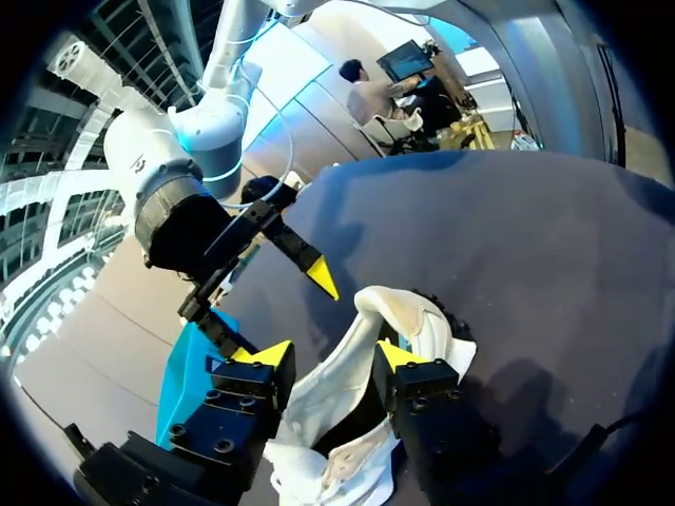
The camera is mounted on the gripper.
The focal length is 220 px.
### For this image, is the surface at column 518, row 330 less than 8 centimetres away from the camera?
No

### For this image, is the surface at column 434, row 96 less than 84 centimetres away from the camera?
No

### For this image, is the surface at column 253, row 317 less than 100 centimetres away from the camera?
Yes

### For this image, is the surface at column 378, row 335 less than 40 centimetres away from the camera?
Yes

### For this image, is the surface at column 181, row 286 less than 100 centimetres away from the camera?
No

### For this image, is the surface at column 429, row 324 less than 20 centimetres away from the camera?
Yes

